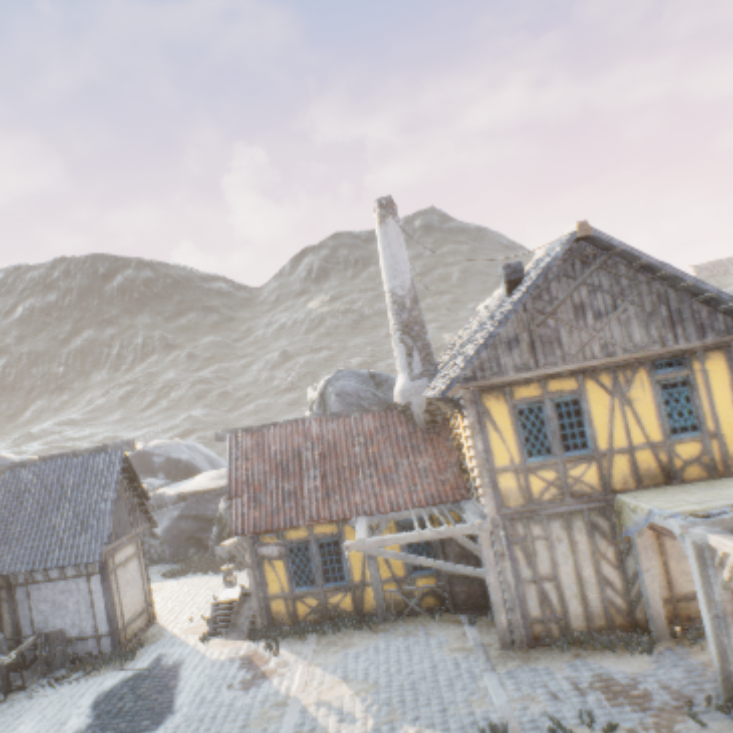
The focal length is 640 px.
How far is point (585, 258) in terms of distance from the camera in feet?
49.6

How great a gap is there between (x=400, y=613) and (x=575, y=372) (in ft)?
26.6

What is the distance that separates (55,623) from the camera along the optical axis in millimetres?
17787

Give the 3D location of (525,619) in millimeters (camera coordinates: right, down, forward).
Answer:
(3394, 5683, 15053)

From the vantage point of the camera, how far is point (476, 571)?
49.8 feet

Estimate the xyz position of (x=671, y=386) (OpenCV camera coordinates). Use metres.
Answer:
(6.48, 0.49, 15.29)

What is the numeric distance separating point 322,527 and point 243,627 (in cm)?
381

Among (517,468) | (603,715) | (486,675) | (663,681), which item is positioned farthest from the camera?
(517,468)

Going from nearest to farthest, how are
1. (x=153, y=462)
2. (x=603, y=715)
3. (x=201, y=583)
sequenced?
(x=603, y=715) < (x=201, y=583) < (x=153, y=462)

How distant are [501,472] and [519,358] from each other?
2616 mm

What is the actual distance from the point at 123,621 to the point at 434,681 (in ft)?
31.8

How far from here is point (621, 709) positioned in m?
12.0

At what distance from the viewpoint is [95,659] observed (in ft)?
56.1

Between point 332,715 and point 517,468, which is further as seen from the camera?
point 517,468

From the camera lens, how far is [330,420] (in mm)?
20234

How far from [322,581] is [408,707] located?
5.67 meters

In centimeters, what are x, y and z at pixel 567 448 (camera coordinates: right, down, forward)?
(432, 188, 1523)

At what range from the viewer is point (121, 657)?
1718 centimetres

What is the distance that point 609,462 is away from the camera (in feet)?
49.8

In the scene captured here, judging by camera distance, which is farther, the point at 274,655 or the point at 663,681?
the point at 274,655

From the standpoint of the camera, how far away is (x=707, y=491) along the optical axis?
13899 millimetres

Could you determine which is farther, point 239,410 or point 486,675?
point 239,410

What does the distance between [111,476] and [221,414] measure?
184 feet
